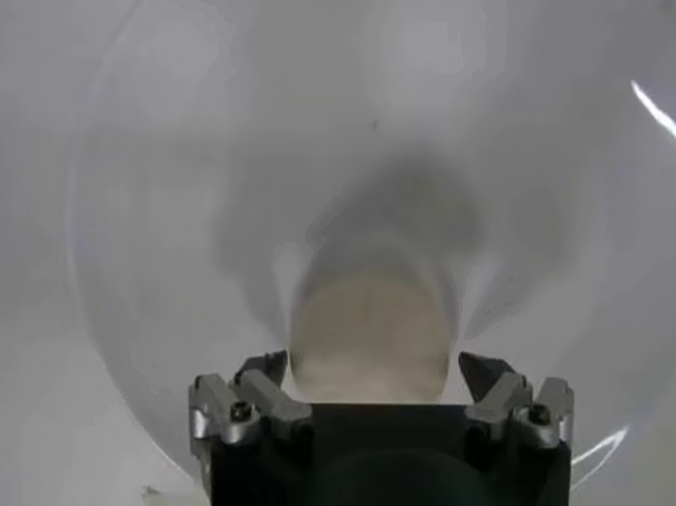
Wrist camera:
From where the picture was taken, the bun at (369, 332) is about 249 millimeters away.
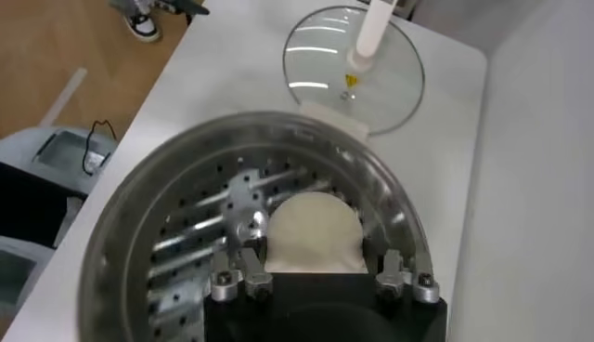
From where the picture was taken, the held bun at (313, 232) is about 233 millimeters away.
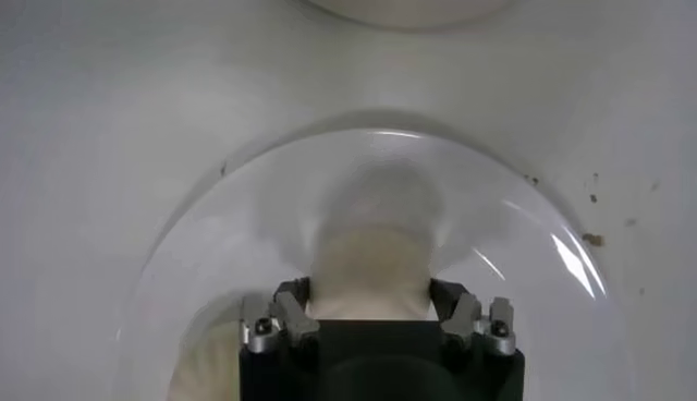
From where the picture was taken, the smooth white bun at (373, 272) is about 235 millimeters away.
